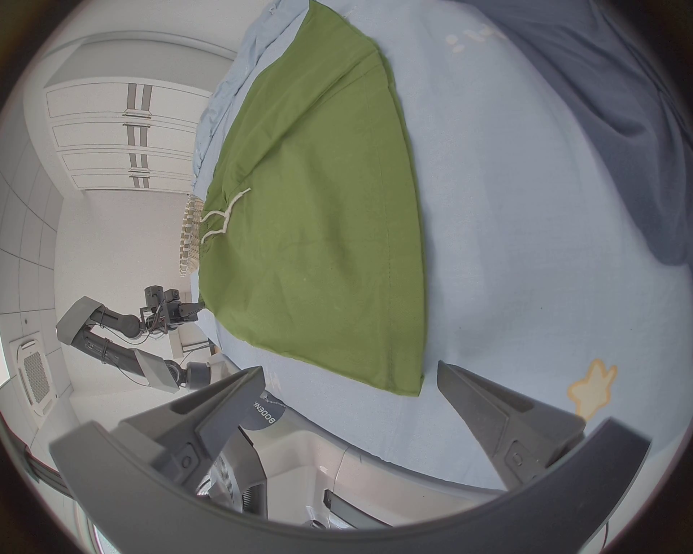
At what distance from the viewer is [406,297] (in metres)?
0.105

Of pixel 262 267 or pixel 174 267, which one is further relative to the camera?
pixel 174 267

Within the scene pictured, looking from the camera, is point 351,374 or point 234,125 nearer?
point 351,374

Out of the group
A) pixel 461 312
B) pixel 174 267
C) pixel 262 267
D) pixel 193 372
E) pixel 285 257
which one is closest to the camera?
pixel 461 312

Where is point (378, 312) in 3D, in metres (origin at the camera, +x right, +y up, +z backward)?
(0.021, -0.023, -0.119)

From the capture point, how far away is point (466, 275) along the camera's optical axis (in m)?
0.090

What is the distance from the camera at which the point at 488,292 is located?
0.083m

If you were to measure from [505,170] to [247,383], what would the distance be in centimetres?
16.6

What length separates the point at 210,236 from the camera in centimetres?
35.1

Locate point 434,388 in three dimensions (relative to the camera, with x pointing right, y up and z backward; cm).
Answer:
(5.8, -7.2, -10.4)

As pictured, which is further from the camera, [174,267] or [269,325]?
[174,267]

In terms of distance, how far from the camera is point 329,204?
144mm

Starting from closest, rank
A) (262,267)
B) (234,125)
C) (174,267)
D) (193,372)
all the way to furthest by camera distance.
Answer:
(262,267) < (234,125) < (193,372) < (174,267)

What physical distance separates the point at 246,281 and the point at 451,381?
0.888 feet

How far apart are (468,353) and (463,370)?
25mm

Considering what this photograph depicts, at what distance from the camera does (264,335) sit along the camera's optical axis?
21.1 centimetres

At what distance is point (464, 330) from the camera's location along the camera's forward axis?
0.302ft

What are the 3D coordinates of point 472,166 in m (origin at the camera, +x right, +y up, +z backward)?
(0.071, 0.062, -0.082)

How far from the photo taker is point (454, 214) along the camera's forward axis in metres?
0.092

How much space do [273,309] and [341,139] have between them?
0.179m

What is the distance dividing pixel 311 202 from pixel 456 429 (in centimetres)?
20.6

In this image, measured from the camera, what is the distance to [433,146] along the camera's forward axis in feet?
0.309

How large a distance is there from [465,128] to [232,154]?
30.6cm
